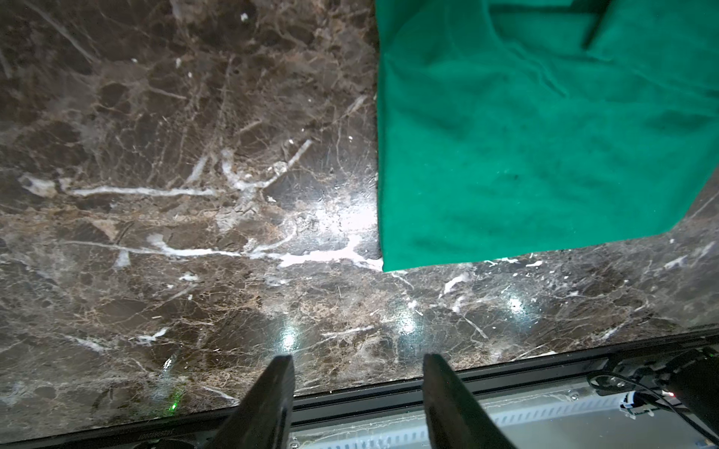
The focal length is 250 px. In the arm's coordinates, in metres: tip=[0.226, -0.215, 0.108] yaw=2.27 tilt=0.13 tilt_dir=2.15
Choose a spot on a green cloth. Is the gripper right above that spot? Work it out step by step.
Green cloth: pixel (548, 116)
Spot straight below the gripper: (339, 232)
Offset right in the picture ≈ 0.133 m
Offset up in the picture ≈ 0.071 m
Picture right, in the arm's axes = (cos(yaw), sin(yaw)) = (cos(2.27), sin(2.27)) = (-0.644, 0.765)
Picture up, in the arm's axes = (-sin(yaw), cos(yaw)) = (-0.765, -0.644)
Move = offset right × picture right + offset up × picture up = 0.133 × (-0.644, 0.765) + 0.071 × (-0.765, -0.644) = (-0.140, 0.056) m
New position = tip + move = (0.226, -0.215) + (-0.140, 0.056) = (0.086, -0.159) m
Length of the move = √((-0.140)² + 0.056²) = 0.151 m
Lined up (within 0.02 m)? 0.151 ≥ 0.02, so no
